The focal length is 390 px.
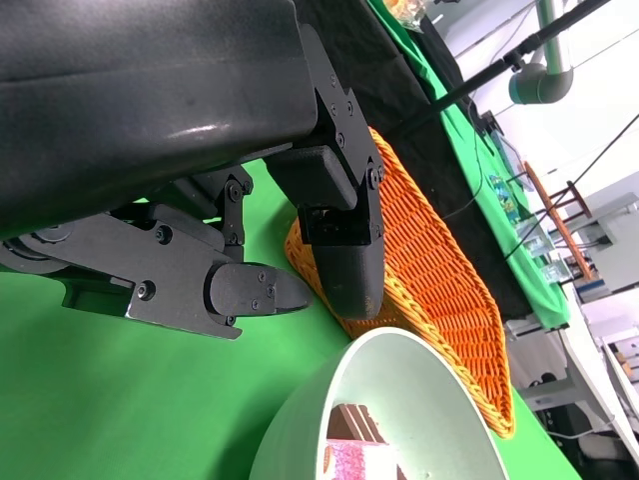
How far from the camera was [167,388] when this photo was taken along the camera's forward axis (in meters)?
0.217

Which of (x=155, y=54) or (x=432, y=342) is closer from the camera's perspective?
(x=155, y=54)

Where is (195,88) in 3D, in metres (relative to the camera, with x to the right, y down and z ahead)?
(-0.021, -0.024, 0.063)

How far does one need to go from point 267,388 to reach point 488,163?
94.0 centimetres

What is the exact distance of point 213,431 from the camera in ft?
0.743

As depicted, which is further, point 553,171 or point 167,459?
point 553,171

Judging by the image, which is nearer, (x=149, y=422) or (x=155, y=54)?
(x=155, y=54)

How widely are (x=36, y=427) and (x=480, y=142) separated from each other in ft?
3.452

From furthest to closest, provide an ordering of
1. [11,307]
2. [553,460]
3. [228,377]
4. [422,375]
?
1. [553,460]
2. [422,375]
3. [228,377]
4. [11,307]

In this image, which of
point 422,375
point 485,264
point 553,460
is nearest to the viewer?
point 422,375

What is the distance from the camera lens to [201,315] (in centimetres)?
9.9

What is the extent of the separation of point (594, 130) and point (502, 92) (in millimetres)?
444

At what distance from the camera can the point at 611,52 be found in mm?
1515

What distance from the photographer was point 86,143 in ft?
0.168

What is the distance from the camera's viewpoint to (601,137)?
1671mm

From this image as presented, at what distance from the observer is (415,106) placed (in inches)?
32.03

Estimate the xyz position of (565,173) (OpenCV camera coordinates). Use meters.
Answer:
(1.076, -0.303, 1.745)

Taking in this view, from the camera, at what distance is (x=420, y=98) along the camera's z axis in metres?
0.804

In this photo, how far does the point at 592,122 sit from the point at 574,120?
0.074 meters

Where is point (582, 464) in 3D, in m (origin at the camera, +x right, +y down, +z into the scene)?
(1.098, 0.957, 1.656)

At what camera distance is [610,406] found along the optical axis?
46.14 inches

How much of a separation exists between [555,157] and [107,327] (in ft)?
6.446
